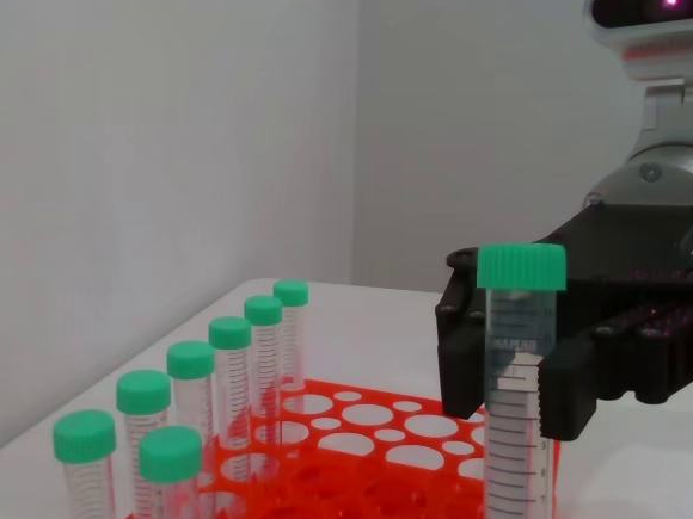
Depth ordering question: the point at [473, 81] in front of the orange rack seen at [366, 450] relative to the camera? no
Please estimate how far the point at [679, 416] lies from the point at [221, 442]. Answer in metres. My estimate is 0.338 metres.
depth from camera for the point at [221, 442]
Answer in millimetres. Depth: 366 millimetres.
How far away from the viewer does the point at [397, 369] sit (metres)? About 0.582 metres.
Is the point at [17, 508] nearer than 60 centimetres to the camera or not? yes
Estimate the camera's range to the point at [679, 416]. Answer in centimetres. I'd estimate 52.4 centimetres.
